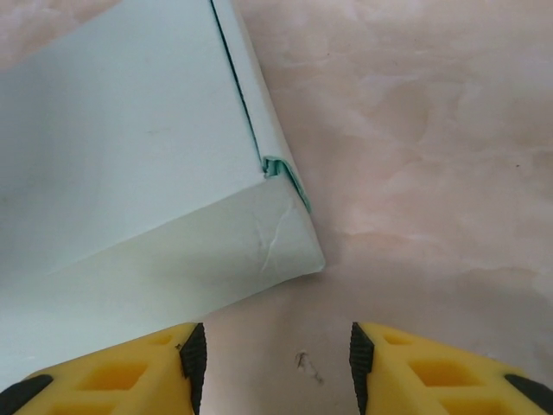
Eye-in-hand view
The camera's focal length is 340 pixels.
the box at (173, 199) distance from point (156, 354):
40 mm.
the box at (173, 199) z distance from camera:
93 mm.
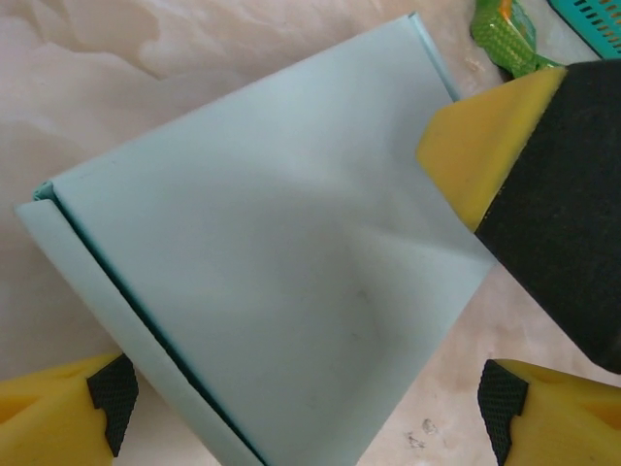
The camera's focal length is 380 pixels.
the pale blue box at (272, 282) distance from point (139, 183):
39 mm.
point (262, 60) z distance from camera:
160 mm.
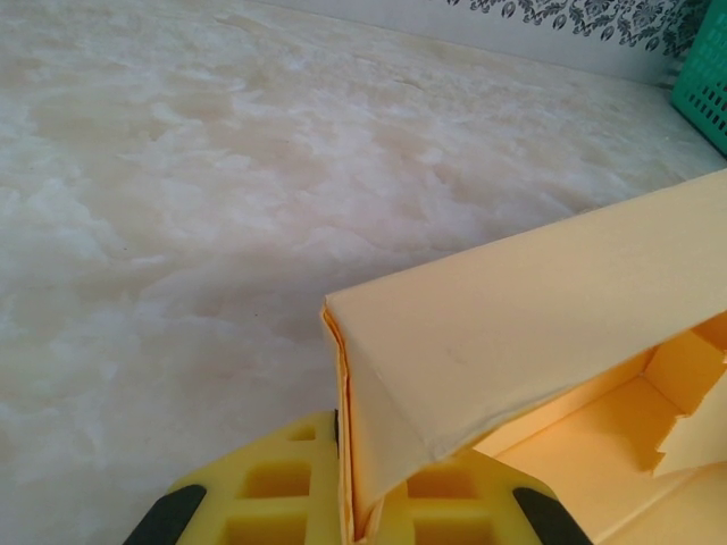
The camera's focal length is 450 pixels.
point (349, 108) distance from the box at (534, 307):
281 mm.
the box at (534, 307) z distance from camera:
80 mm.
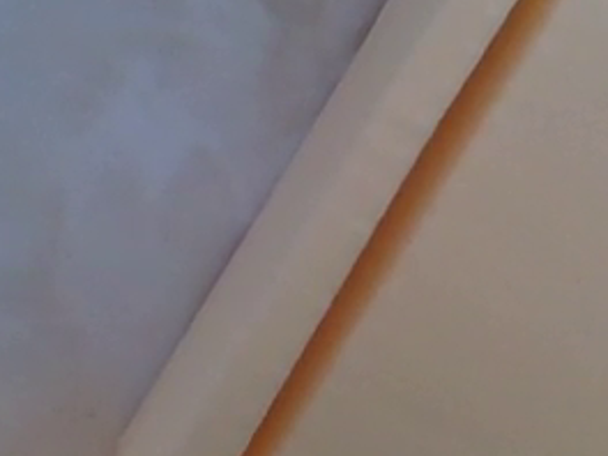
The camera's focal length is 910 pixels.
point (238, 24) distance from point (413, 176):
34 mm.
point (180, 355) z distance from camera:
118 mm.
